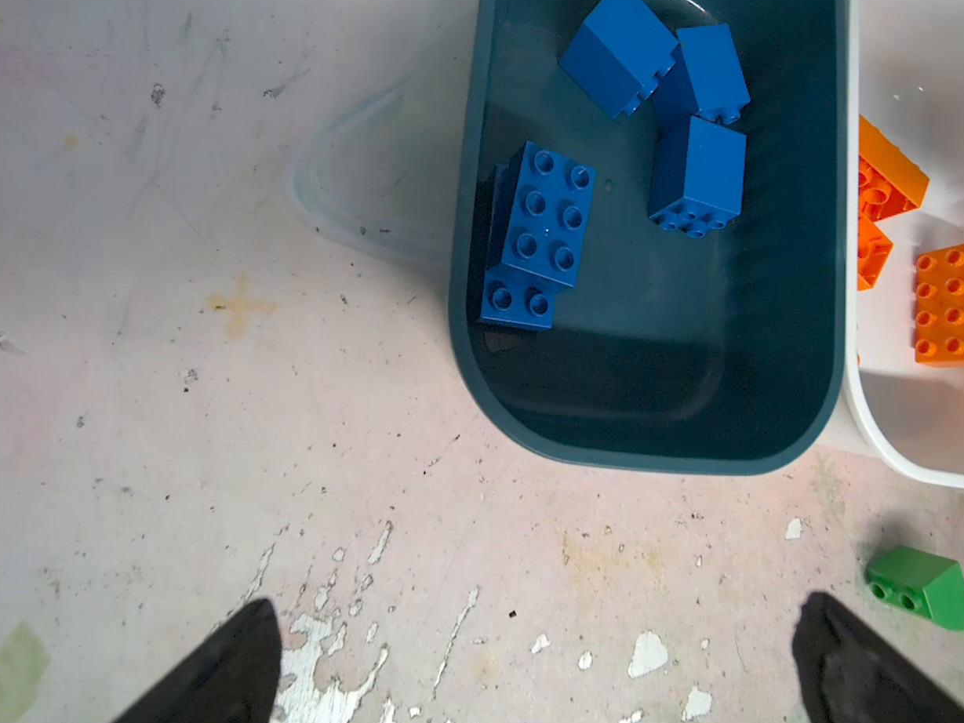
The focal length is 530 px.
To shrink the gap between the small blue lego @ <615, 59> and the small orange studded plastic brick @ <955, 272>, which way in the picture should the small blue lego @ <615, 59> be slid, left or right? Return JSON.

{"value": "right"}

Which half of the frame is the better place to drop a tool that must not touch the part of the dark teal tub @ <683, 373>, left or right? Return JSON.

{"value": "left"}

Which of the image's two halves, left or right, should you print if you want the small orange studded plastic brick @ <955, 272> in the print? Return JSON.

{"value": "right"}

Would tapping the white tub @ <960, 72> from the right move it closer to the middle of the image? Return JSON.

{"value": "yes"}

